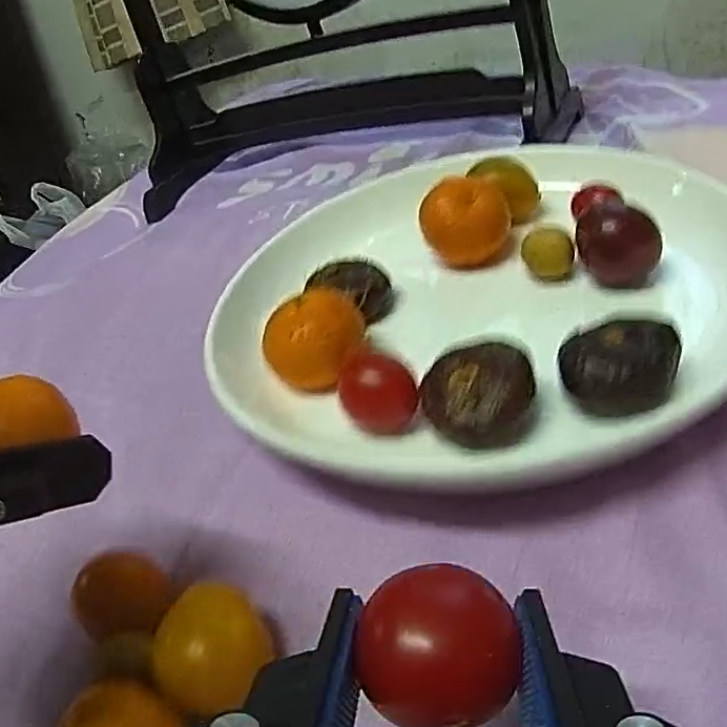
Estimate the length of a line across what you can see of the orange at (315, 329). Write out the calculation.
Physical size ≈ 4.3 cm
Edge pixels: (283, 380), (340, 291)
Apparent size = √((340 − 283)² + (380 − 291)²) = 106 px
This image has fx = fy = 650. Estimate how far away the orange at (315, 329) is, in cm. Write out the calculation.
Distance from the camera = focal length × physical size ÷ apparent size = 650 × 4.3 ÷ 106 = 26.4 cm
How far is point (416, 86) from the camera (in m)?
0.431
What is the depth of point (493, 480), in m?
0.190
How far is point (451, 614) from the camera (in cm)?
10.5
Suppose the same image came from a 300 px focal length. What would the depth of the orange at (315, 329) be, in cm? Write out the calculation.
Distance from the camera = focal length × physical size ÷ apparent size = 300 × 4.3 ÷ 106 = 12.2 cm
